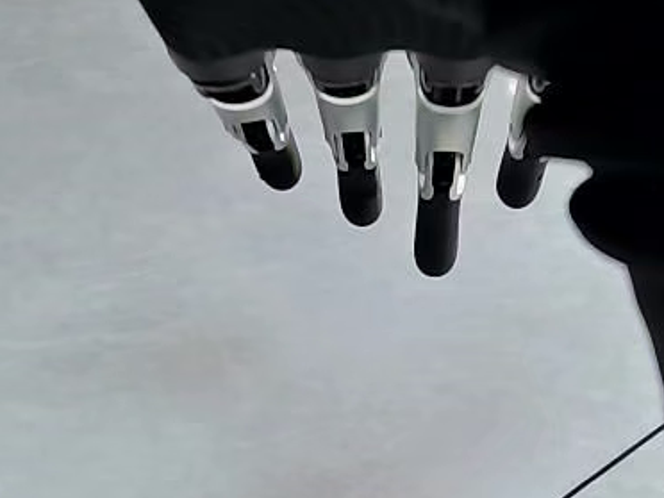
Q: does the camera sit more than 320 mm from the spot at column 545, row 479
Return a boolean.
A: True
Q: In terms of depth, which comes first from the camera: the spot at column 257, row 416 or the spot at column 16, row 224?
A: Looking at the spot at column 257, row 416 and the spot at column 16, row 224, what sits nearer the lens is the spot at column 257, row 416.
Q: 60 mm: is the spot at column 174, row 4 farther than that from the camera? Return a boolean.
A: True
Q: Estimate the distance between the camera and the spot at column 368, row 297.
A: From the lens, the spot at column 368, row 297 is about 605 mm away.
